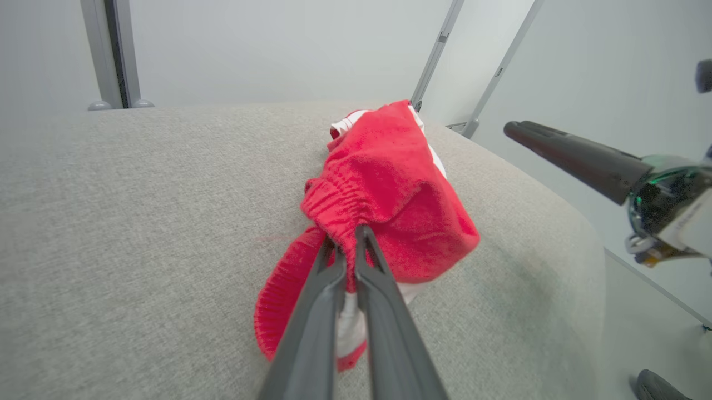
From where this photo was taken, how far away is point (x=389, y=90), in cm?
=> From where the picture was taken, point (x=389, y=90) is about 104.8 centimetres away.
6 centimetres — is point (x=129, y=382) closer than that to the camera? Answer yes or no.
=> No.
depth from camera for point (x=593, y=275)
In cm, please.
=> The estimated depth of point (x=593, y=275) from the camera is 30.1 centimetres.
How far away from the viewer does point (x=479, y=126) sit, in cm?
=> Point (x=479, y=126) sits 130.0 centimetres from the camera.
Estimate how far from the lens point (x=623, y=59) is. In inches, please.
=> The z-distance from the camera to point (x=623, y=59) is 34.9 inches.
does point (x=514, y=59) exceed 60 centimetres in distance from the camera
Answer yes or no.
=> Yes.
